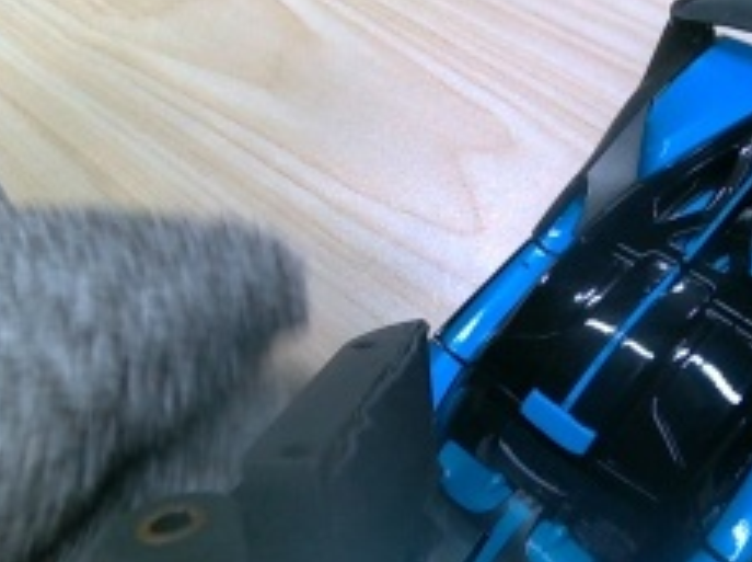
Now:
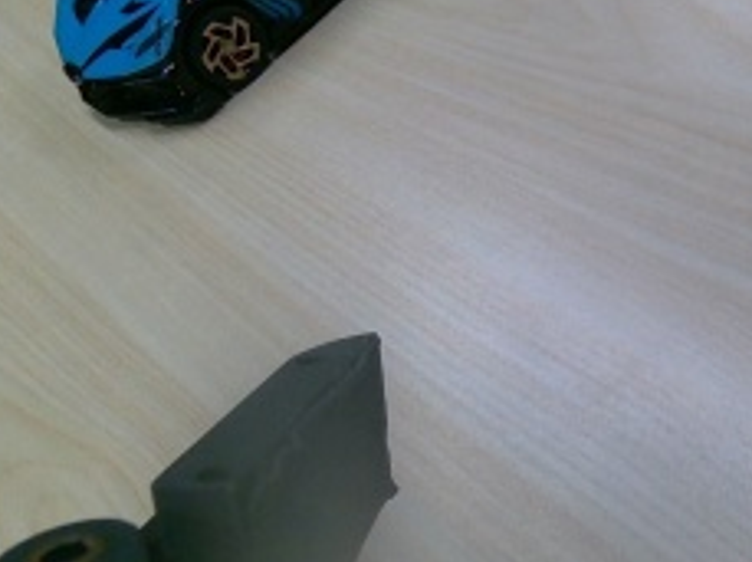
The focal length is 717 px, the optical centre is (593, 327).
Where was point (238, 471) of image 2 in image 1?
on the gripper
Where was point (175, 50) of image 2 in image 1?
out of view
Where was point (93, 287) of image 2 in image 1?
out of view
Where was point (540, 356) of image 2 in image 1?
out of view
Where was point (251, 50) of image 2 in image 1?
out of view
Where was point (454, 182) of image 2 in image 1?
out of view
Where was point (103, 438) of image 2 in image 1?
out of view
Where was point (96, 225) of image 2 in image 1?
out of view
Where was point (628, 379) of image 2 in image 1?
out of view
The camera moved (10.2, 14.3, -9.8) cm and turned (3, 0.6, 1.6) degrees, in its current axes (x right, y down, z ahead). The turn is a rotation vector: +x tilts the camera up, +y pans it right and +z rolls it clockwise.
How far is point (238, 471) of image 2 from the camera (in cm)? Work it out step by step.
In image 1: it moves with the camera, so can't triangulate
Depth ~ 6.5 cm
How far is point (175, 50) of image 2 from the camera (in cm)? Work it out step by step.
In image 1: out of view, so can't triangulate
Depth ~ 18.1 cm
